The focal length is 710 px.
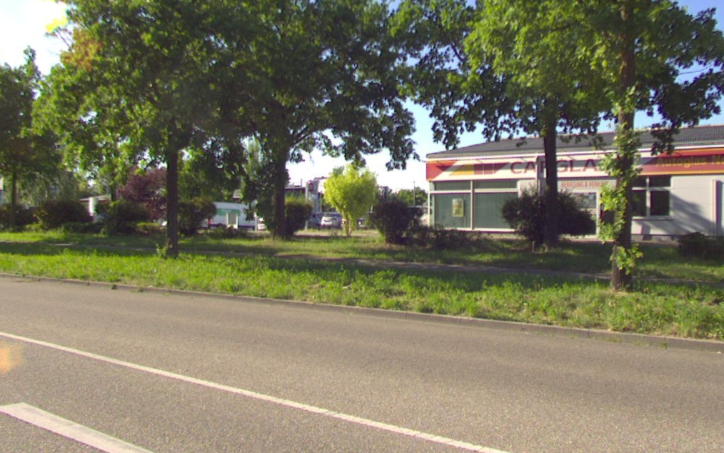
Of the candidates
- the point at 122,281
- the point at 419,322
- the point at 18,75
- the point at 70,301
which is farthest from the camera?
the point at 18,75

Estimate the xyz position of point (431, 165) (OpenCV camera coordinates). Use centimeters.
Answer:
(362, -311, 3708)

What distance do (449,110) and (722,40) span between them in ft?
39.7

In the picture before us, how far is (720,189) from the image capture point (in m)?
28.9

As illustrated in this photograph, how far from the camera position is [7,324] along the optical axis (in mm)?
10418

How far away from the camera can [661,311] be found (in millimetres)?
10480

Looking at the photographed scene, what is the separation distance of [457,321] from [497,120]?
12219 mm

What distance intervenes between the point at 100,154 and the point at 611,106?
1509 cm

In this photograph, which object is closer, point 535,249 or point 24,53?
point 535,249

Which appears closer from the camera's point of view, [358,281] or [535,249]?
[358,281]

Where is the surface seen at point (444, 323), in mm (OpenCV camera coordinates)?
(1297, 1469, 11304)

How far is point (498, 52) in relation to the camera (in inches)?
568

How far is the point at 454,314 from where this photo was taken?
11.5m

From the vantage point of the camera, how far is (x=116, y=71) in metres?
16.4

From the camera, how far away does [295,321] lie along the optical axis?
11.5 m

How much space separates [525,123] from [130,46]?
1147 cm

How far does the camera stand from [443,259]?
70.4 feet

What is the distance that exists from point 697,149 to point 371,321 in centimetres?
2281

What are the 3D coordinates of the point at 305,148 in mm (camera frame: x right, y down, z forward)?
(-2186, -2930, 27392)

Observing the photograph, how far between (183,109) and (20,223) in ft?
119

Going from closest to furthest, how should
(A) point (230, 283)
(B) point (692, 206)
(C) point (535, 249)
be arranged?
(A) point (230, 283) < (C) point (535, 249) < (B) point (692, 206)

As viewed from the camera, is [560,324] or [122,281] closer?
[560,324]

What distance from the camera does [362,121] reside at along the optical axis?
28.7 m
